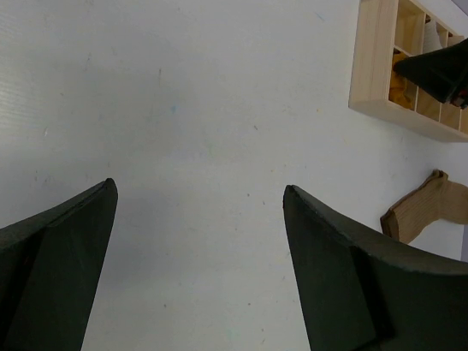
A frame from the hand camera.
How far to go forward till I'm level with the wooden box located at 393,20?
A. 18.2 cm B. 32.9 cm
B
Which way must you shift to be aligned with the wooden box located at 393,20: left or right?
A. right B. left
A
